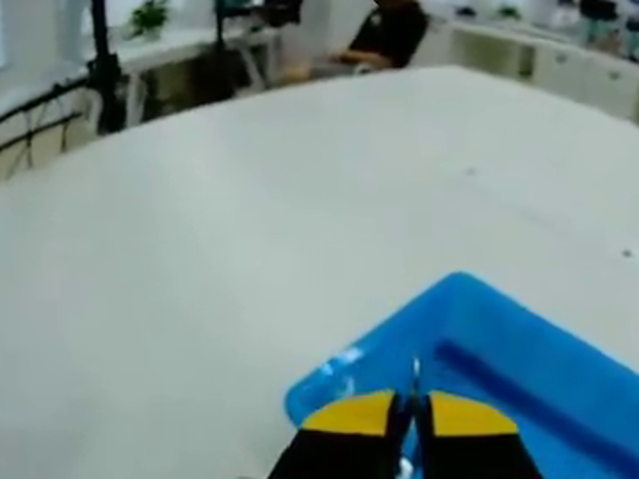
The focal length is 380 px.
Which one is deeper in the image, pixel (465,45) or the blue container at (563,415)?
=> Pixel (465,45)
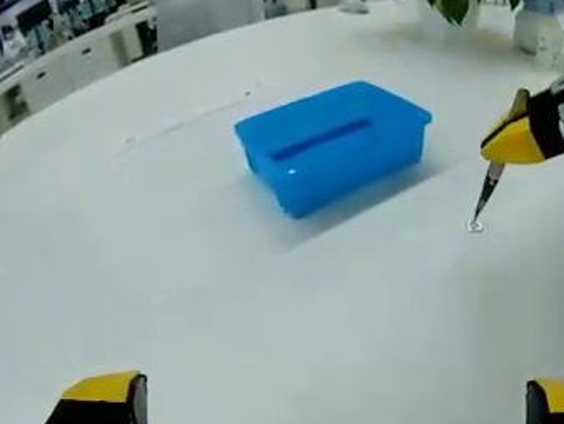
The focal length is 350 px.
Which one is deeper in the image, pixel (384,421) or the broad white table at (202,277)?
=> The broad white table at (202,277)
